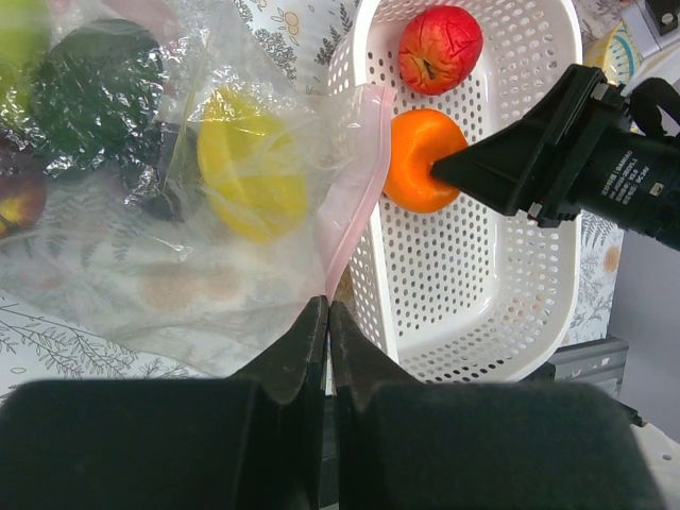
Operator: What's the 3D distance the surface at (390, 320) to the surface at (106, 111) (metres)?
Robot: 0.230 m
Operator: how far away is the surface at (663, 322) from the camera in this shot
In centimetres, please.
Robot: 61.9 cm
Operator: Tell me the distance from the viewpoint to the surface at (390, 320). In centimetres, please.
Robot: 30.6 cm
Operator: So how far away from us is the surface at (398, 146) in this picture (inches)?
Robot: 12.8 in
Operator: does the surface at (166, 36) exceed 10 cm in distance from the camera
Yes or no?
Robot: Yes
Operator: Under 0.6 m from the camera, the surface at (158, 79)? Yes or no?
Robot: Yes
